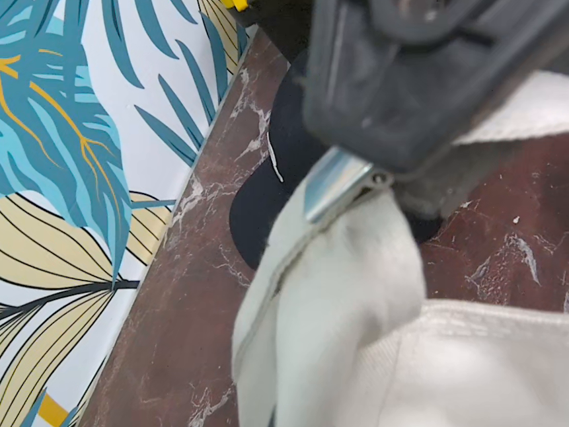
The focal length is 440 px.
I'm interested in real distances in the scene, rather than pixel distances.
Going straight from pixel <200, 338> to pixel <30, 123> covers 28.6 cm.
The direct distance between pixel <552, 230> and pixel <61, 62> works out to 51.9 cm.
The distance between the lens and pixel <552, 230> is 31.3 cm.
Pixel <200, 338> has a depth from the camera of 46.5 cm.
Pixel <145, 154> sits 59.3 cm from the camera.
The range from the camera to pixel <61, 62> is 50.8 cm.
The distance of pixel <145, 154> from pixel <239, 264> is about 22.0 cm.
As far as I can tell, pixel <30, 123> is 48.9 cm from the camera.
